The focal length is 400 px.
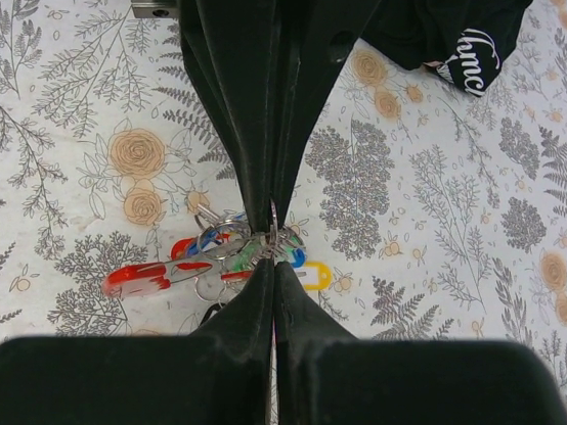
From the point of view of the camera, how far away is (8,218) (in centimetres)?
25.4

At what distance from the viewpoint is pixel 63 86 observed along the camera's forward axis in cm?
28.7

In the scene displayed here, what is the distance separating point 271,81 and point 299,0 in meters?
0.02

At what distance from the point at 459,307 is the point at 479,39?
26.1 cm

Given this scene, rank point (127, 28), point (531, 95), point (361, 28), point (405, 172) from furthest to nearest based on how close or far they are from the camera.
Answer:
1. point (531, 95)
2. point (405, 172)
3. point (127, 28)
4. point (361, 28)

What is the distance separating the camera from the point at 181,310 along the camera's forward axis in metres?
0.28

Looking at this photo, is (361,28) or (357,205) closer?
(361,28)

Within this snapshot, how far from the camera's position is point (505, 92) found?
18.10 inches

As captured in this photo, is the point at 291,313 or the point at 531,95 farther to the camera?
the point at 531,95

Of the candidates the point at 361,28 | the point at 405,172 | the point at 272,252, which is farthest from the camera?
the point at 405,172

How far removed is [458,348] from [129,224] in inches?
10.85

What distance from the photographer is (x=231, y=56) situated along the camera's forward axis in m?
0.10

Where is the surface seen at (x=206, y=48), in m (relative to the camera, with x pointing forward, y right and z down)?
(0.135, -0.026, -0.055)

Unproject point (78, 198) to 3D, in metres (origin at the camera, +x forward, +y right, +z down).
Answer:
(0.272, -0.141, -0.009)

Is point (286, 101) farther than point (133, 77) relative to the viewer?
No

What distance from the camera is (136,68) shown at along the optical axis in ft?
1.01

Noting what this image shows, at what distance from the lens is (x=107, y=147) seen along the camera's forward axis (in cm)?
28.8

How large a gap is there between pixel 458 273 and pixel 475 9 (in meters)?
0.25

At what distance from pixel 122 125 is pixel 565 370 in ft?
1.53

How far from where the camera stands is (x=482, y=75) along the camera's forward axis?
40.6 centimetres

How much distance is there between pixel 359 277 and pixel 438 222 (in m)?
0.10

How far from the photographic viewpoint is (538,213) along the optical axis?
0.43 meters

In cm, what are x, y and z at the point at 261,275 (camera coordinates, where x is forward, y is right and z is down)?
(12.4, -0.7, 2.0)
